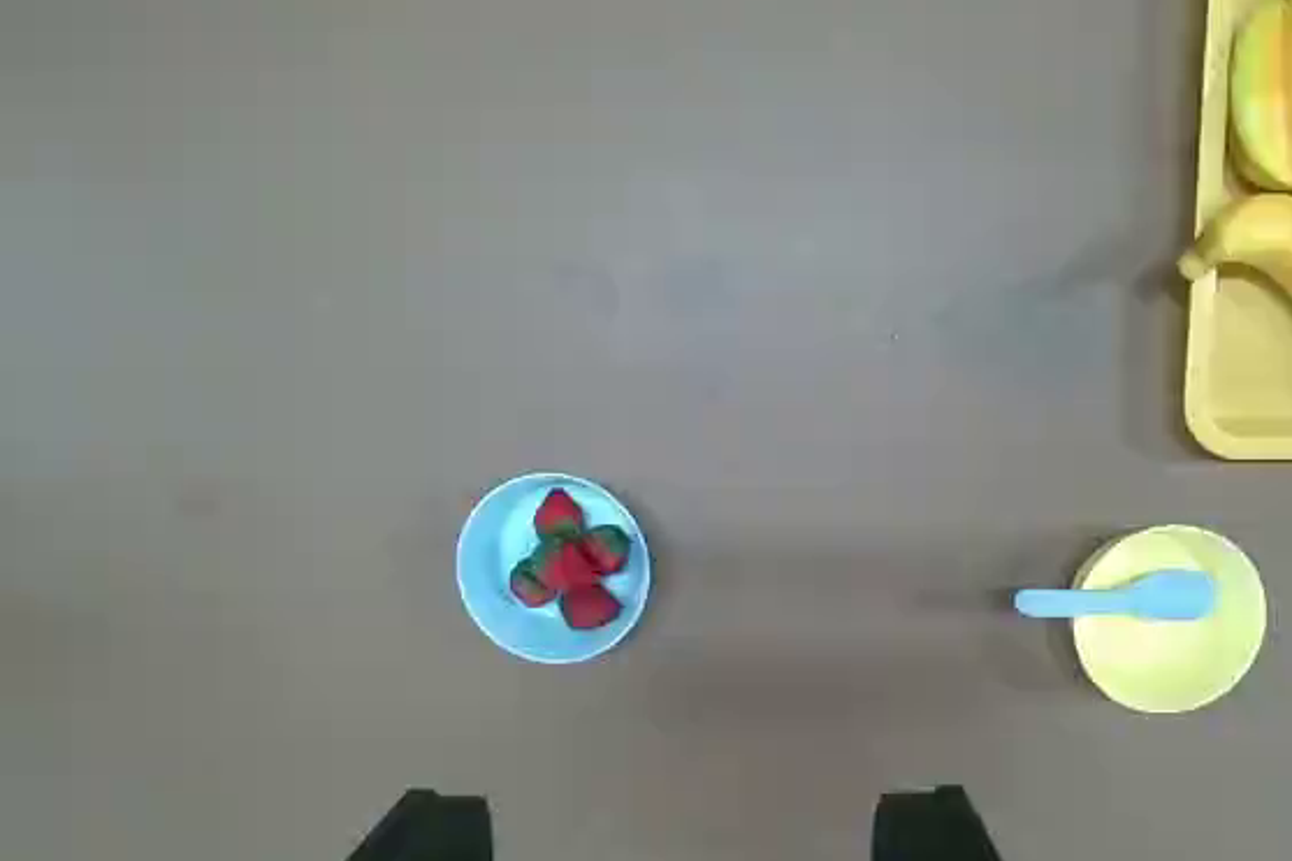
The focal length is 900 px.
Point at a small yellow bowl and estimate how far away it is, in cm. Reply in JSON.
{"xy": [1170, 669], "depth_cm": 57.6}
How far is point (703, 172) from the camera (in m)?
0.56
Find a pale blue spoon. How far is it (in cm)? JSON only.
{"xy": [1119, 602], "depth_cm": 55.0}
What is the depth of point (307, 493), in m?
0.59
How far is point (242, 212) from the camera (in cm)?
56.5
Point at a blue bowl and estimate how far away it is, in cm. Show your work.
Location: (481, 567)
Opposite edges: (455, 568), (652, 568)
Apparent span = 652 - 455 = 197 px
Physical span ~ 12.1 cm
Distance = focal length * physical span / apparent span = 900 * 12.1 / 197 = 55.3 cm
